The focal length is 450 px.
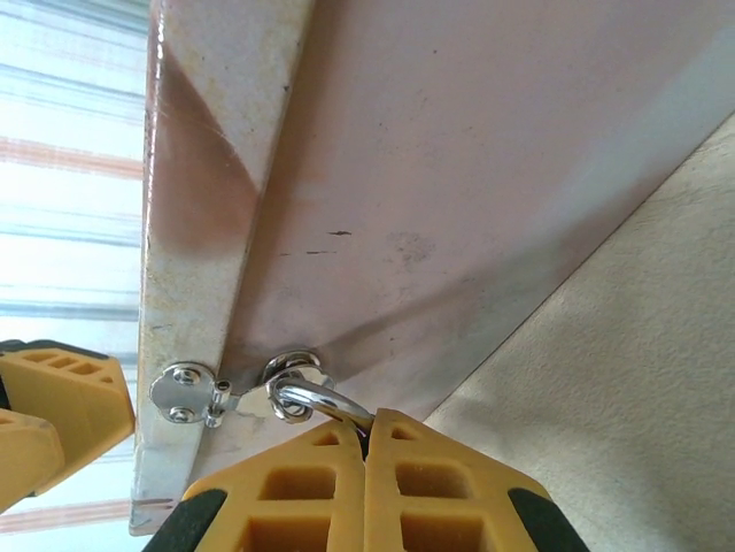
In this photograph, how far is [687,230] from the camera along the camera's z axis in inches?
2.97

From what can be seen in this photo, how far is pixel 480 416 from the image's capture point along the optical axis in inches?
4.68

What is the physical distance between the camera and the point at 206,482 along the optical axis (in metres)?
0.07

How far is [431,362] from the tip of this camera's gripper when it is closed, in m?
0.03

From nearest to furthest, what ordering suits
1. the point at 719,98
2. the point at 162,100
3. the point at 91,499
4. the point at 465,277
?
the point at 162,100, the point at 719,98, the point at 465,277, the point at 91,499

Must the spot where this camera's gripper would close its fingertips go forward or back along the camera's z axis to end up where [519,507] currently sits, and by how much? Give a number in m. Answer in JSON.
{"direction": "back", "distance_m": 0.034}

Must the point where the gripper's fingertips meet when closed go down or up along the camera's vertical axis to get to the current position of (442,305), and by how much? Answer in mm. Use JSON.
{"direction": "up", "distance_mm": 29}

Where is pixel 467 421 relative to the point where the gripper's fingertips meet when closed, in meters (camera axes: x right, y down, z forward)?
(0.026, 0.005, 0.030)

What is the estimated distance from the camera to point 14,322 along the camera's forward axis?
639mm

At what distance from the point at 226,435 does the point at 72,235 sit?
0.70 m

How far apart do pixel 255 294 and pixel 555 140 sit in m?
0.06

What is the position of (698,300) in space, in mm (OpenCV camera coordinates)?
(54, 4, 73)

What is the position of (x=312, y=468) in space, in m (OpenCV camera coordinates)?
(-0.009, 0.031, 0.072)

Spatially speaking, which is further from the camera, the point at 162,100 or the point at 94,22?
the point at 94,22

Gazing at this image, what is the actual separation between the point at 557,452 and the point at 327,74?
0.09 metres

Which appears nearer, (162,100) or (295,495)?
(162,100)

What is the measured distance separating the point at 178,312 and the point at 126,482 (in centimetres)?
77.5

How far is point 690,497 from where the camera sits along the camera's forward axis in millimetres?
72

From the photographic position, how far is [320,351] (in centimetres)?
10.0

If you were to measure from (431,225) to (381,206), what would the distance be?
1.1cm

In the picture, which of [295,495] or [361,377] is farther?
[361,377]

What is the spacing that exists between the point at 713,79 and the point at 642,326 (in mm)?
41

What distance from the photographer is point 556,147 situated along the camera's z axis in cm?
7.2

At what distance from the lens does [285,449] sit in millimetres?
76

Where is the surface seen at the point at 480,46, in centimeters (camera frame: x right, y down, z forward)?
(1.4, -2.9, 5.7)

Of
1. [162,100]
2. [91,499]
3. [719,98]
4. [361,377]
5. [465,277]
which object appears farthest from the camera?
[91,499]

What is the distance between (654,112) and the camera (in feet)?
0.23
